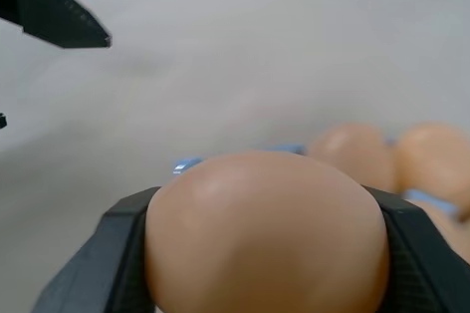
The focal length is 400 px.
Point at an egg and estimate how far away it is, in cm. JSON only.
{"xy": [267, 242], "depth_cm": 6.6}
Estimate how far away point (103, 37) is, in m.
0.20
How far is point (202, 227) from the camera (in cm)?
6.8
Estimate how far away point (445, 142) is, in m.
0.18
